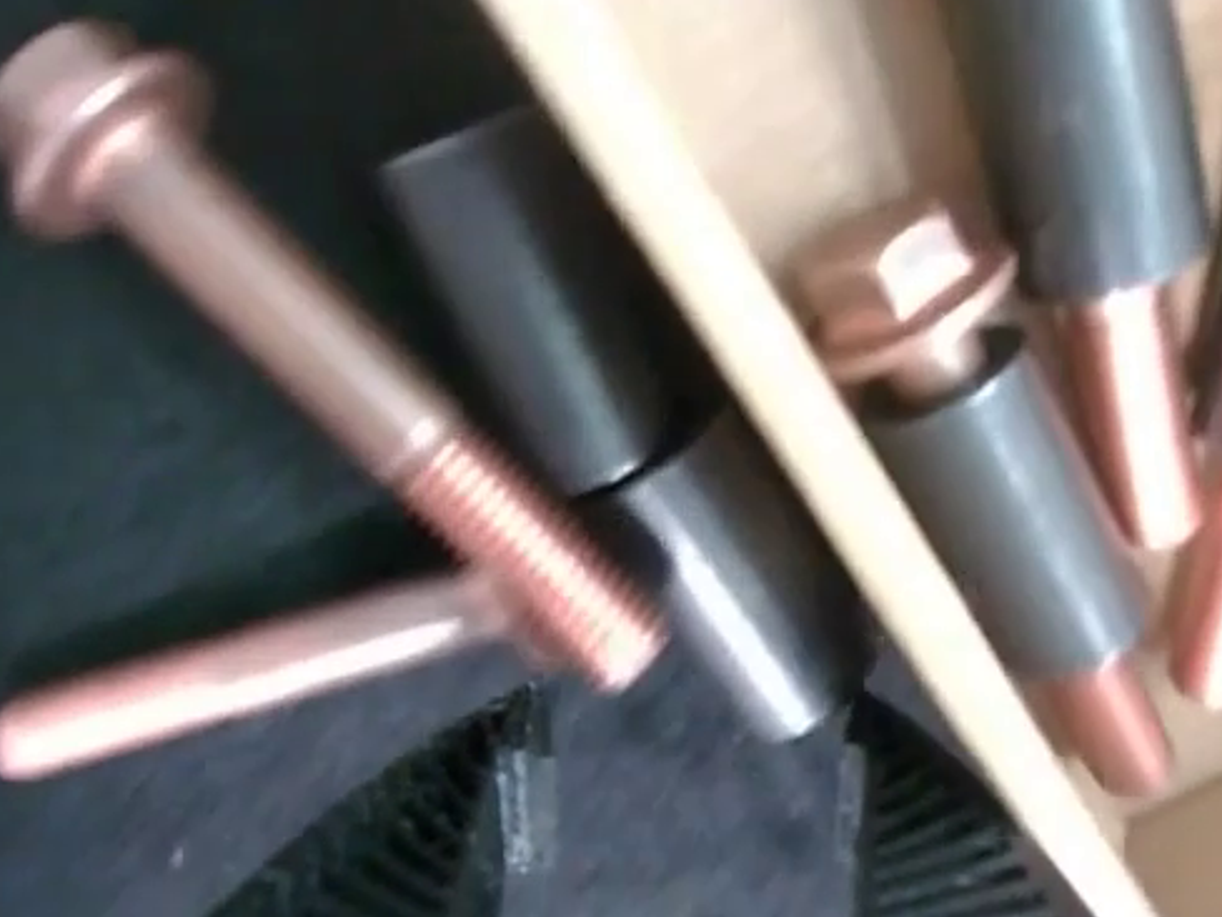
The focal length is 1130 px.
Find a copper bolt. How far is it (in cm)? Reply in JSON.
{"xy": [108, 712], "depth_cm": 13.9}
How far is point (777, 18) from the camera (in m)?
0.116
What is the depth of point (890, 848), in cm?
10.4
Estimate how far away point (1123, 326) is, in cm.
11.9
